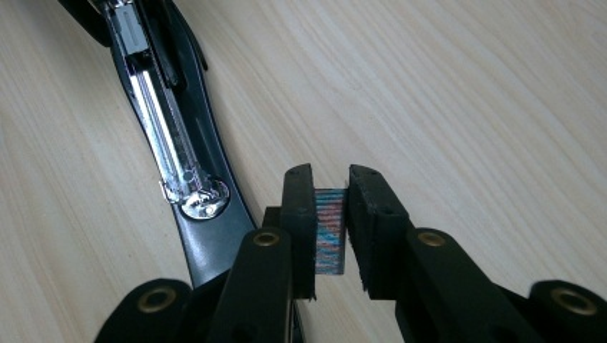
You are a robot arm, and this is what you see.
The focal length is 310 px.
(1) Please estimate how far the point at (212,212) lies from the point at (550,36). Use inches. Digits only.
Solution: 9.7
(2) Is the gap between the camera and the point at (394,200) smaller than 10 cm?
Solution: Yes.
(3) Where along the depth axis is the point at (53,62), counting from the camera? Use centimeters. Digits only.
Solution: 20.9
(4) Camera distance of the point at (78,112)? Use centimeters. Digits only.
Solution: 20.2
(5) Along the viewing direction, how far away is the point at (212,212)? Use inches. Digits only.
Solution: 6.8
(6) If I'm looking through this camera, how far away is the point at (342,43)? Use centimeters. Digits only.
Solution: 20.9
